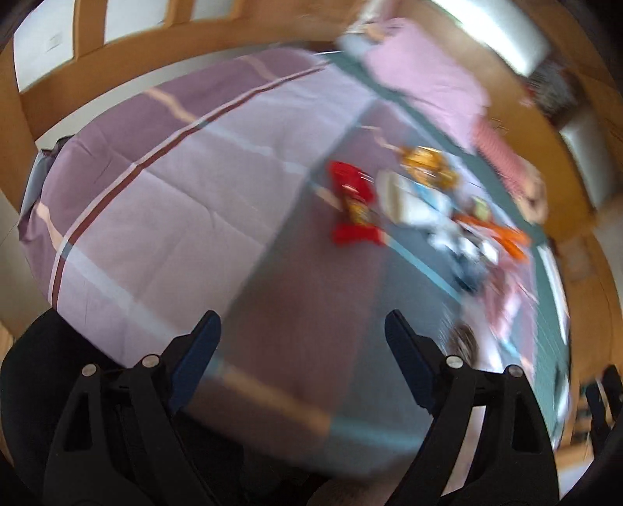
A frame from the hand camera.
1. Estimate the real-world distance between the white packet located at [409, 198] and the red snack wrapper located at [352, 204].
8.2cm
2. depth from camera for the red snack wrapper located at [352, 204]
24.2cm
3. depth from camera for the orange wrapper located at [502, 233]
27.7cm
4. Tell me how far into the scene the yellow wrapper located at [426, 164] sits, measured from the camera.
32.9cm
